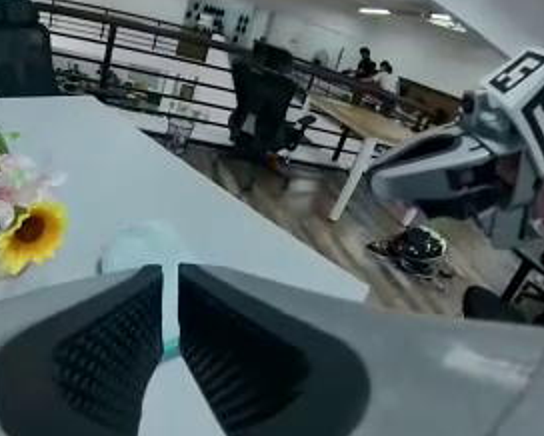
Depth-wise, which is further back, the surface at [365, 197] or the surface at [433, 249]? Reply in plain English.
Between the surface at [365, 197] and the surface at [433, 249], the greater distance from the camera belongs to the surface at [365, 197].
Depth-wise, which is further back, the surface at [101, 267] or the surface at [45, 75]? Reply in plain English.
Between the surface at [101, 267] and the surface at [45, 75], the greater distance from the camera belongs to the surface at [45, 75].
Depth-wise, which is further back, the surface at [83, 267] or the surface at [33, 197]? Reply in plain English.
Between the surface at [83, 267] and the surface at [33, 197], the greater distance from the camera belongs to the surface at [83, 267].
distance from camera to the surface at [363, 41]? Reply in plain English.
Along the camera's viewing axis, the surface at [363, 41] is 420.3 cm out.
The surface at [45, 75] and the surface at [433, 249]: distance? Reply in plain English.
A string stretched from the surface at [45, 75] to the surface at [433, 249] would measure 285.6 cm.
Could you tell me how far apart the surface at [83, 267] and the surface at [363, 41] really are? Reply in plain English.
Between the surface at [83, 267] and the surface at [363, 41], the distance is 496.8 cm.
